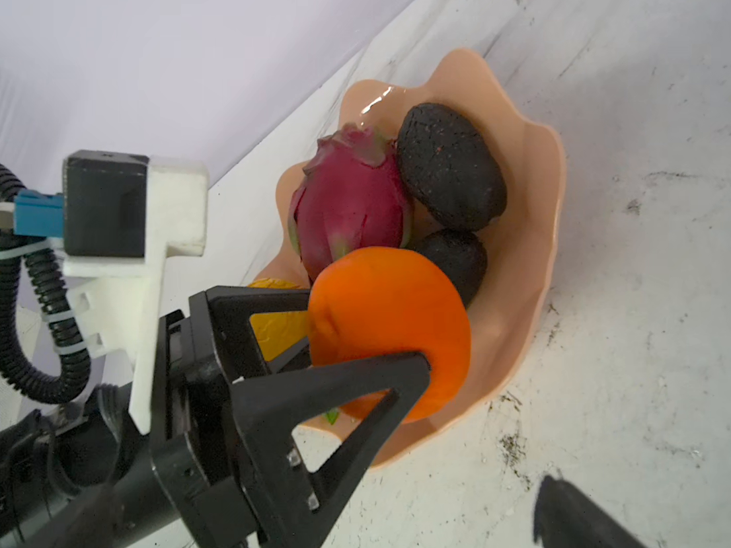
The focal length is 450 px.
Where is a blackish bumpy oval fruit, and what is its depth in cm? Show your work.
Location: (450, 172)
Edges: (407, 115), (490, 221)
Span in pixels = √((490 - 407)² + (221 - 115)²) = 135 px
Actual span ≈ 8.4 cm
Depth = focal length × actual span / span in pixels = 450 × 8.4 / 135 = 28.0 cm
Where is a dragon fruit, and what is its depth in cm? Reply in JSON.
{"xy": [349, 205], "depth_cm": 29.1}
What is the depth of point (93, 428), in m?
0.175
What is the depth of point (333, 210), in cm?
29.3
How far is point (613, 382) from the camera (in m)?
0.227
